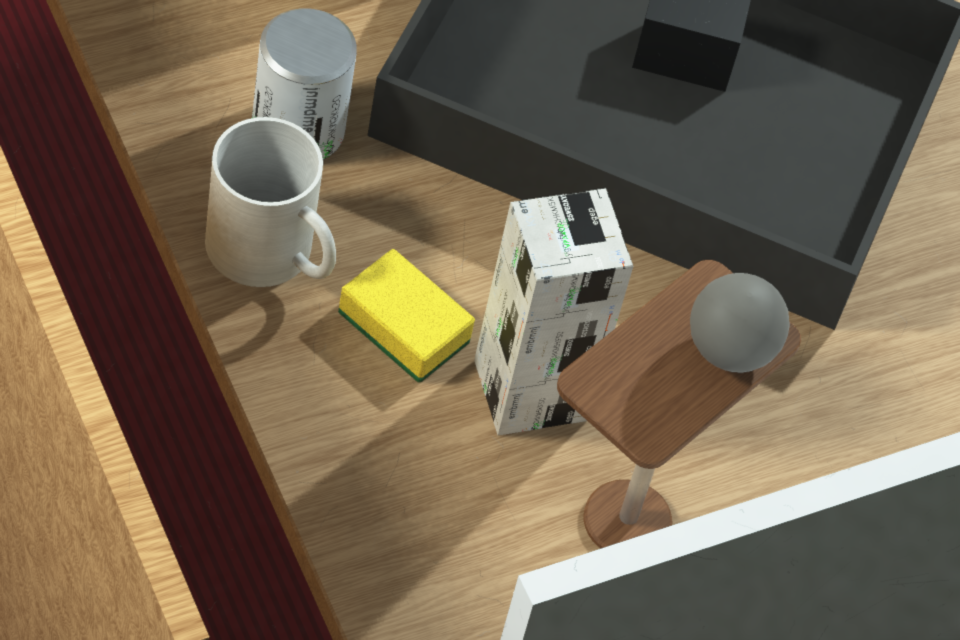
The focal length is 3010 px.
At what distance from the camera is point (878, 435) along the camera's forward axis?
2.297m

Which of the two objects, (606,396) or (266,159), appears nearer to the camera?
(606,396)

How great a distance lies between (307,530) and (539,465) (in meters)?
0.184

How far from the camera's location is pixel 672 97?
245.4 centimetres

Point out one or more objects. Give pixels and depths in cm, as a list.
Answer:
- mug [266,228]: 223.8 cm
- box [549,304]: 211.6 cm

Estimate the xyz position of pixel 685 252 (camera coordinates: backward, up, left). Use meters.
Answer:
(-2.347, 0.053, -0.160)

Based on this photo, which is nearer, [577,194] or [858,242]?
[577,194]

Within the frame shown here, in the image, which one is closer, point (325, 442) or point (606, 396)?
point (606, 396)

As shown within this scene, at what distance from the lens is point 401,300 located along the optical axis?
227.1 cm

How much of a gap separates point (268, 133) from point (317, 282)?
0.123 metres

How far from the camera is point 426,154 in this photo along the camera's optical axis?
238.3 centimetres

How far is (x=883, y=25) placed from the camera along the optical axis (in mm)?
2500

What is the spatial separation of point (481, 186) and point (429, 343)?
183mm

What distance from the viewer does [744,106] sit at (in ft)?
8.065

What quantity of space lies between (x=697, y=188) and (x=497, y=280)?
0.281m

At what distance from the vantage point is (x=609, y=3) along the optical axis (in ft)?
8.207

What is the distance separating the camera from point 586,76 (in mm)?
2455

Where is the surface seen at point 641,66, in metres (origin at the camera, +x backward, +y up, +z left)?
(-2.462, 0.207, -0.132)
